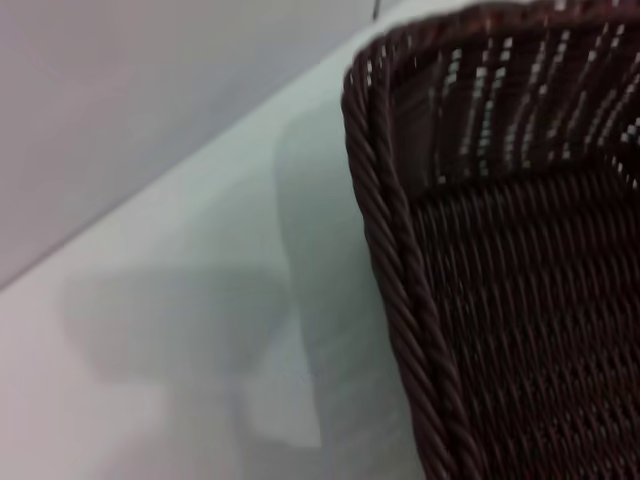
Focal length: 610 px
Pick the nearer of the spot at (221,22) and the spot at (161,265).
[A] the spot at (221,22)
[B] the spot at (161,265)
A
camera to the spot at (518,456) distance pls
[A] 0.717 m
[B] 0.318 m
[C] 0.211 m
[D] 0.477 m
B
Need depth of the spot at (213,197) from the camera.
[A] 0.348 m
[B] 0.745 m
A
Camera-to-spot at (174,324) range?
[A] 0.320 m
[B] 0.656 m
A
